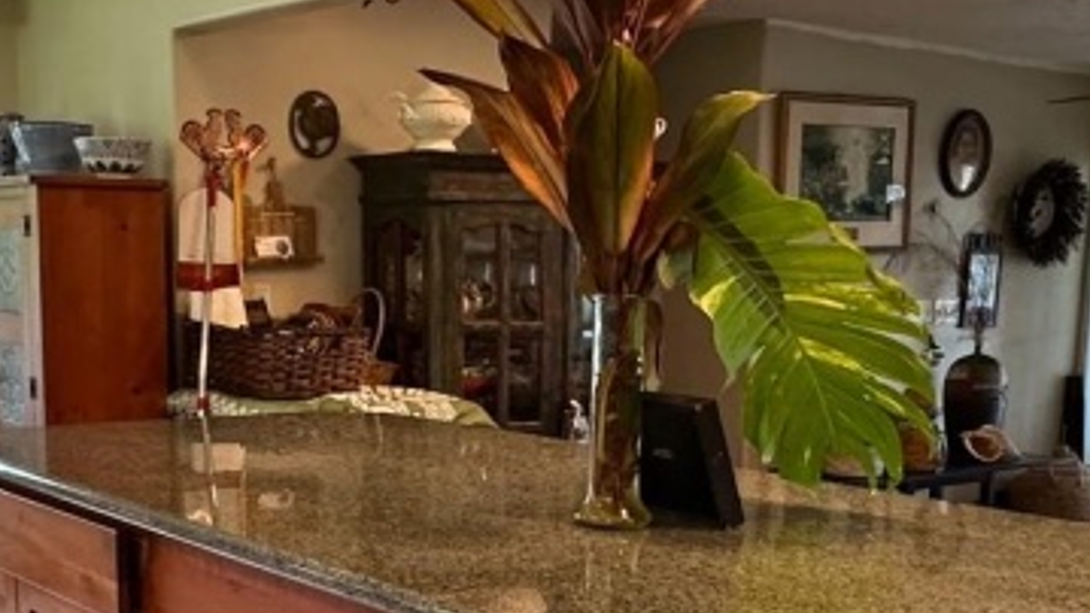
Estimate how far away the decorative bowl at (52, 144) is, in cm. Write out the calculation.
Endpoints: (12, 131), (92, 131)
True size ≈ 23.5 cm
Apparent size = 92 - 12 = 80 px
Focal length ≈ 1380 px
Distance from the camera = focal length × true size / apparent size = 1380 × 23.5 / 80 = 405.4 cm
